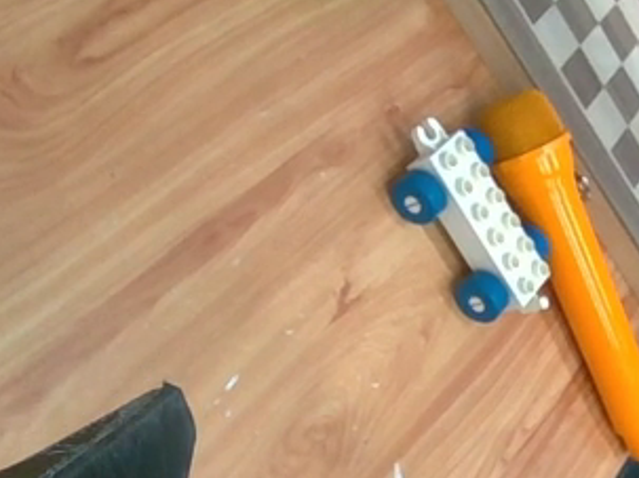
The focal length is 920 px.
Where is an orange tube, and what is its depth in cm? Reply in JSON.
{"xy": [534, 158], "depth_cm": 49.7}
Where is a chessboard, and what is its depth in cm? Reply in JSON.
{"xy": [597, 1], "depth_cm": 59.1}
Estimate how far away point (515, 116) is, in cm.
50.0
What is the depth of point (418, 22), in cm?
51.0
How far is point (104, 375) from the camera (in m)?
0.358
